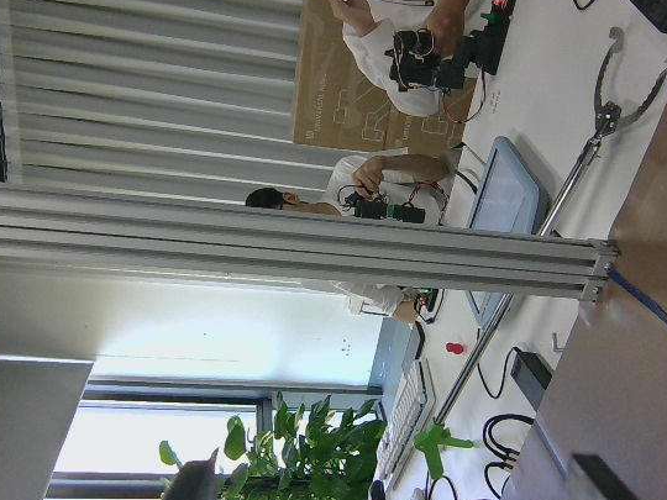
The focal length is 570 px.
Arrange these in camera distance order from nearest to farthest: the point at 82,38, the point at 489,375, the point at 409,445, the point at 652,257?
the point at 652,257 → the point at 489,375 → the point at 409,445 → the point at 82,38

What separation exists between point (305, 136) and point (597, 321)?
98.01 inches

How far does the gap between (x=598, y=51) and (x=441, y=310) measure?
0.66 metres

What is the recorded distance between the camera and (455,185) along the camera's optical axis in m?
1.29

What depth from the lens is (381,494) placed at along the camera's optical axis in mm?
1570

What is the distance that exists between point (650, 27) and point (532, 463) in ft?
1.86

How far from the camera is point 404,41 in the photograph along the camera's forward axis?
1.20 m

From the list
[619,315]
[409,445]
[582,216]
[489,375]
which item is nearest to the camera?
[619,315]

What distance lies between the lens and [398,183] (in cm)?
162.4

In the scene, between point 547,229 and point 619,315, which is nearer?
point 619,315

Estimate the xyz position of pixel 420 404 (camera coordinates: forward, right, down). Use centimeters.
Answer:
(131.2, 20.0, 35.6)

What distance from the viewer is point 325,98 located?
2935 millimetres

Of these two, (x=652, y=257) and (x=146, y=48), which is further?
(x=146, y=48)

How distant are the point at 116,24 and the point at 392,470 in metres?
2.72

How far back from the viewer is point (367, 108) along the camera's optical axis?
2971 mm

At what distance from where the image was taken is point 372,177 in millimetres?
1597

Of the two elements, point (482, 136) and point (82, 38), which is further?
point (82, 38)

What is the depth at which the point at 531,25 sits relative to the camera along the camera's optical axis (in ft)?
3.29

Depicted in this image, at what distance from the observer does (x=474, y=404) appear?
108.3 centimetres

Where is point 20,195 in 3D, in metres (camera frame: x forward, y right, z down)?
(0.508, -0.273, -0.047)

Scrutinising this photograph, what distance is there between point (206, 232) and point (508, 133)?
0.71 m

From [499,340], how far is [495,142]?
0.35m

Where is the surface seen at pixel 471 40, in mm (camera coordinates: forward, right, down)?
(1131, 270, -412)
